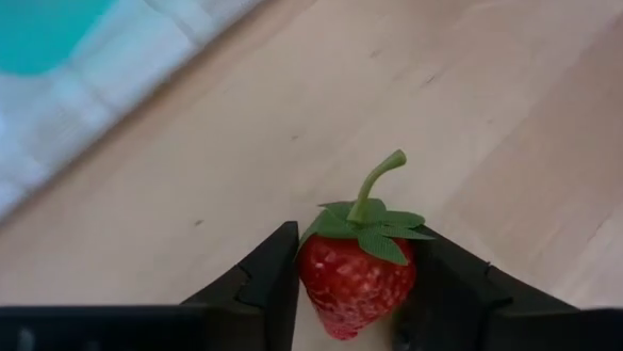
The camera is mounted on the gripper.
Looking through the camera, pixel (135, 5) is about 13.4 cm away.
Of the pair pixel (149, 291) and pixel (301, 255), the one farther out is pixel (149, 291).
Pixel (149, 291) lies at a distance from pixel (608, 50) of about 20.3 cm.
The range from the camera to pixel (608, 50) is 14.3 cm.
